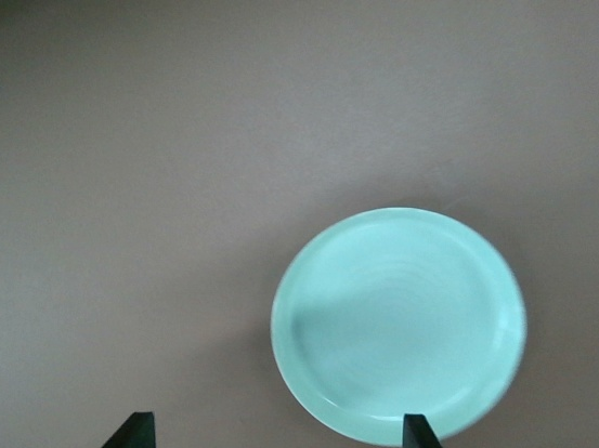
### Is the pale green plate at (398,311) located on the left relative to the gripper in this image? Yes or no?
No.

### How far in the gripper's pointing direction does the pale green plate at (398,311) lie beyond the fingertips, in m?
0.156

